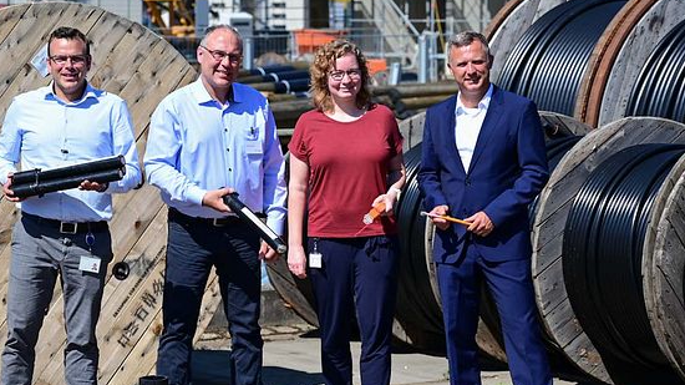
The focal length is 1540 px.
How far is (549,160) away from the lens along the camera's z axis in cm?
927

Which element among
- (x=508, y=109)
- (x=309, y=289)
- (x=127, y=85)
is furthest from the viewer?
(x=309, y=289)

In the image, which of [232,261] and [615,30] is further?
[615,30]

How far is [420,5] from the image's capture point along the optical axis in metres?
50.9

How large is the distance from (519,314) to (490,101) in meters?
0.98

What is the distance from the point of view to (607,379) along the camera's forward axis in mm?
8919

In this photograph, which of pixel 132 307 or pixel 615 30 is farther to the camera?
pixel 615 30

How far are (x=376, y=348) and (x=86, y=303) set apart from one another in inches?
53.1

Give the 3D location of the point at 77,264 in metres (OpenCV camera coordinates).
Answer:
(-1.18, 0.32, 6.87)

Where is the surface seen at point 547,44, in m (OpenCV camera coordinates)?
(1.64, -1.19, 12.40)

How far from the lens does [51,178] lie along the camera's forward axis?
21.9 feet

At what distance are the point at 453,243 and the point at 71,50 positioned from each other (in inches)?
75.7

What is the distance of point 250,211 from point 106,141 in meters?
0.73

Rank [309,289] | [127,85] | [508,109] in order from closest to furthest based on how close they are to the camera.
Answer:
[508,109] → [127,85] → [309,289]

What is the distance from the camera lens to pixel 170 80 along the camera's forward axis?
844 cm

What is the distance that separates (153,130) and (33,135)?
1.81 ft

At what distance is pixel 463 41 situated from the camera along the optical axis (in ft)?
22.9

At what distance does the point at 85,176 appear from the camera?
6.70 meters

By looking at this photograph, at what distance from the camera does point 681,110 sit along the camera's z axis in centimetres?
1105

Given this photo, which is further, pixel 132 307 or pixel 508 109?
pixel 132 307

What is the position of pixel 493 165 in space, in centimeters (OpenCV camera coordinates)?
(68, -12, 699)

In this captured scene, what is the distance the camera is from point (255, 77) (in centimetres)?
1703

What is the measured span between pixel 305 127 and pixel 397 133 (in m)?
0.43
